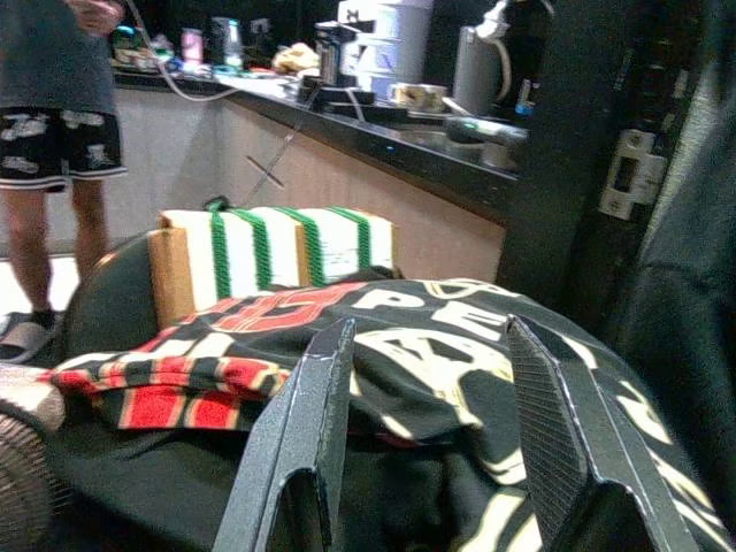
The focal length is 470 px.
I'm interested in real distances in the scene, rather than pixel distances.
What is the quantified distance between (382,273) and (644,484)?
0.388m

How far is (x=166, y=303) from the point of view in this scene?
42.7 centimetres

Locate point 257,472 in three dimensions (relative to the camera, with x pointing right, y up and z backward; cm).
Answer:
(-1.7, -2.9, -6.9)

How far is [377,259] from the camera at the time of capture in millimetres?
499

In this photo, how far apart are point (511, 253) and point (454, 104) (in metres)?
0.803

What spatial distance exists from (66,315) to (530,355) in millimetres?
495

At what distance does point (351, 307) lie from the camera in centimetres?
25.2

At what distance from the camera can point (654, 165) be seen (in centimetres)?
35.4

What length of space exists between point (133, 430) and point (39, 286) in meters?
1.287

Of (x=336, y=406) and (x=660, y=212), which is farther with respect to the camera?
(x=660, y=212)

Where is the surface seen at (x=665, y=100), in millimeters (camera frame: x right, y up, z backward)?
(212, 126, -340)

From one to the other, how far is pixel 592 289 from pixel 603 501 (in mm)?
370

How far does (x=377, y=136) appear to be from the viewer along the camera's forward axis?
2.634 ft

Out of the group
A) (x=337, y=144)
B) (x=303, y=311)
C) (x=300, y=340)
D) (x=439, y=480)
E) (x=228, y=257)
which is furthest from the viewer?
(x=337, y=144)

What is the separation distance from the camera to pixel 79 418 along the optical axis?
0.234 meters

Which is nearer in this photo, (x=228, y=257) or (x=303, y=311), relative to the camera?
(x=303, y=311)

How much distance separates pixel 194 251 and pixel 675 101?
394mm

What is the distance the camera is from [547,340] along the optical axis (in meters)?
0.097

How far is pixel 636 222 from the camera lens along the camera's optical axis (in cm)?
36.8

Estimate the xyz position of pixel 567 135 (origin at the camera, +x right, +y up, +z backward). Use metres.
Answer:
(0.165, 0.119, -0.399)

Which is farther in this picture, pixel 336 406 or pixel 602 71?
pixel 602 71

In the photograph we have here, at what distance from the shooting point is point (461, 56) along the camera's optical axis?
108.1cm

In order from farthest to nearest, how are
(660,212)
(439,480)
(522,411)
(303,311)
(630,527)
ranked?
1. (660,212)
2. (303,311)
3. (439,480)
4. (522,411)
5. (630,527)
